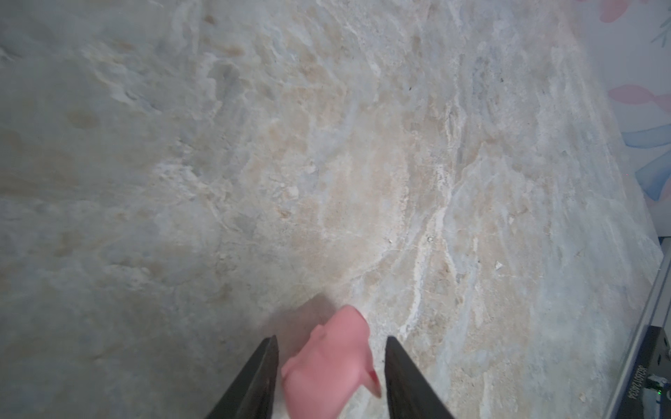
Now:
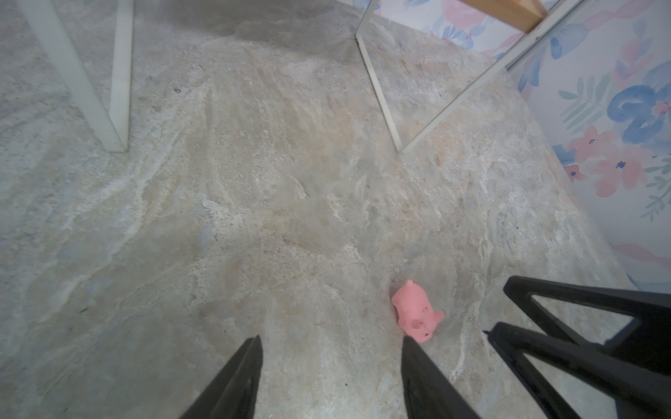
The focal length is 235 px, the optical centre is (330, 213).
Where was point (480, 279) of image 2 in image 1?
[446, 172]
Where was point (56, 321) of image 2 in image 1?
out of view
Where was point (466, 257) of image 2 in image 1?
[425, 140]
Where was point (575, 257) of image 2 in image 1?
[569, 112]
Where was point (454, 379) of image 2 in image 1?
[404, 338]
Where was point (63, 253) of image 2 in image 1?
out of view
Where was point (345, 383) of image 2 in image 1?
out of view
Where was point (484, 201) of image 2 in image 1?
[456, 40]
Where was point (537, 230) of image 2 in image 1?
[528, 81]
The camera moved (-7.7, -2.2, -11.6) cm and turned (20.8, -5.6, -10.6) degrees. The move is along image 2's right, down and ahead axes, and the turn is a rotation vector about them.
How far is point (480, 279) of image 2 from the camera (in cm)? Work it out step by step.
Same point in image 1: (446, 172)
Lens distortion: small
With the camera's turn undone = (446, 172) rotated by (-20.8, 5.6, 10.6) degrees = (477, 284)
Parallax in y = 284 - 279 = 5 px, too small to triangulate
Depth ~ 27.9 cm
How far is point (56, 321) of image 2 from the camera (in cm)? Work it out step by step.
Same point in image 1: out of view, so can't triangulate
Depth ~ 13.2 cm
